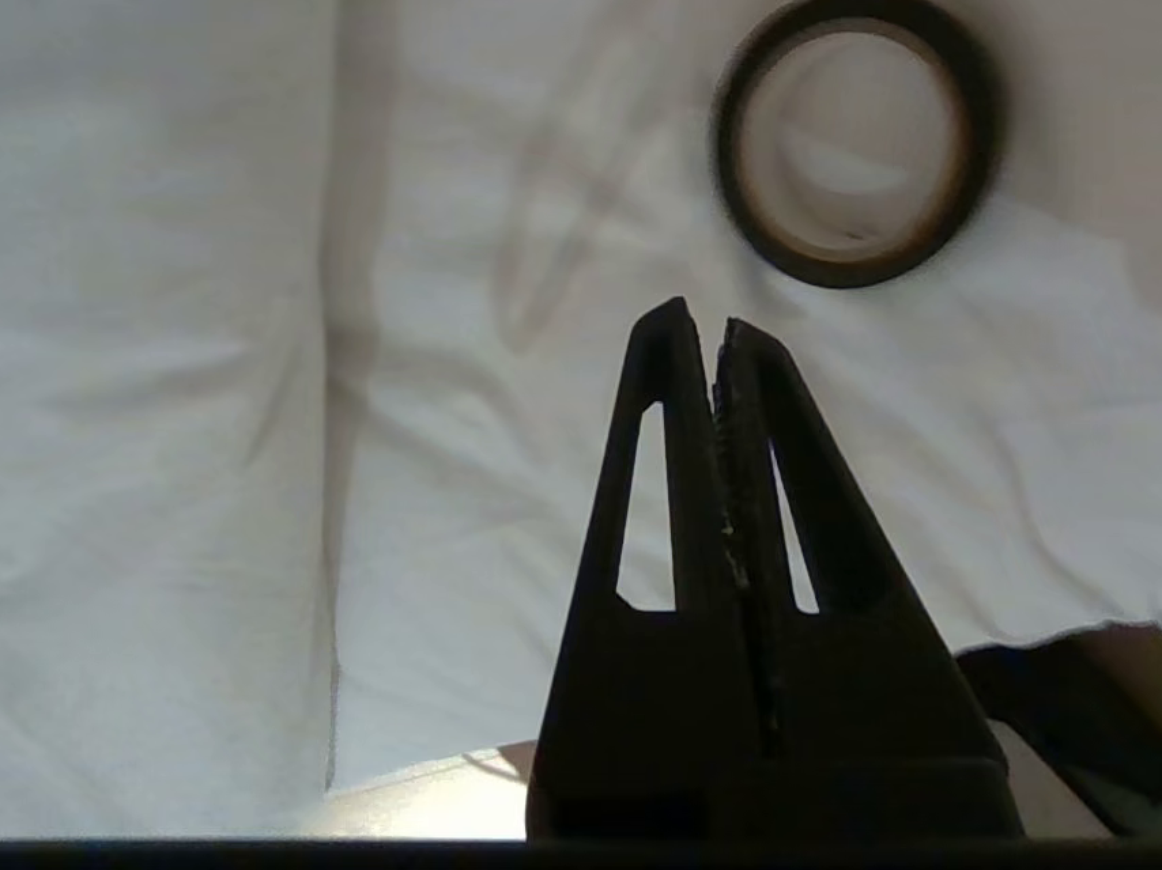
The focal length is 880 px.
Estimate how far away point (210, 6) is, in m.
0.171
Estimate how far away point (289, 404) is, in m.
0.237
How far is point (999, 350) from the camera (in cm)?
18.3
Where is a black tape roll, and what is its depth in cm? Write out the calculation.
Position in the image: (883, 11)
Opposite edges: (748, 239), (961, 26)
Apparent size = √((961 − 748)² + (239 − 26)²) = 301 px
Real size ≈ 5.8 cm
Distance from the camera = focal length × real size ÷ apparent size = 880 × 5.8 ÷ 301 = 17.0 cm
